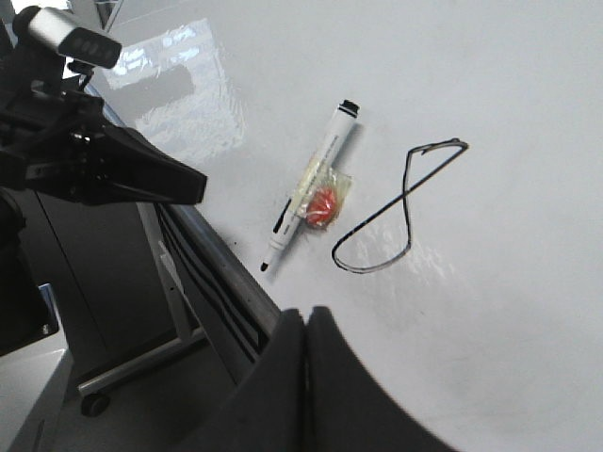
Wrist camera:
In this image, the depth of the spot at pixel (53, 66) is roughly 12.0in.
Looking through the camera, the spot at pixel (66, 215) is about 38.1in away.
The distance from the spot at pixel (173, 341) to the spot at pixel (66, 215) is 19.4in.
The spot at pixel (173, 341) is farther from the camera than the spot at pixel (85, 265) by 9.2in.
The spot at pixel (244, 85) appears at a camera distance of 18.1in.
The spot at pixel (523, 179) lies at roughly 9.6in from the camera.
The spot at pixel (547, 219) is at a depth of 9.1in.
